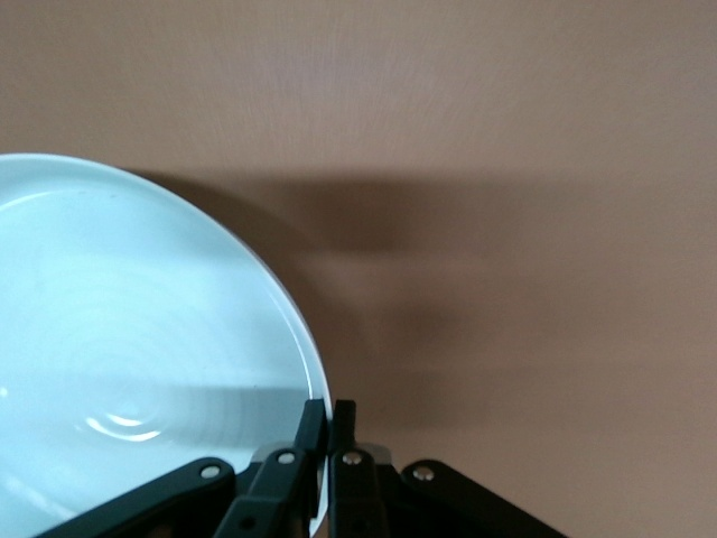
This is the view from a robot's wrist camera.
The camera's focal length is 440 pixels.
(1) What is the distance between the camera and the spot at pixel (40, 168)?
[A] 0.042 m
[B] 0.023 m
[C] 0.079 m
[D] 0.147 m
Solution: D
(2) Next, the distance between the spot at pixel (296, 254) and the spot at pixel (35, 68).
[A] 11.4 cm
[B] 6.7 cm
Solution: A
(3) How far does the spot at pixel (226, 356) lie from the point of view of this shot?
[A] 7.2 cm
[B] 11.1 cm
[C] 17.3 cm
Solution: C
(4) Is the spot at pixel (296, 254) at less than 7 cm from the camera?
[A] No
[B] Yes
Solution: A
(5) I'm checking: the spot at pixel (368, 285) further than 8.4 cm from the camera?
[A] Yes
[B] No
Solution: A
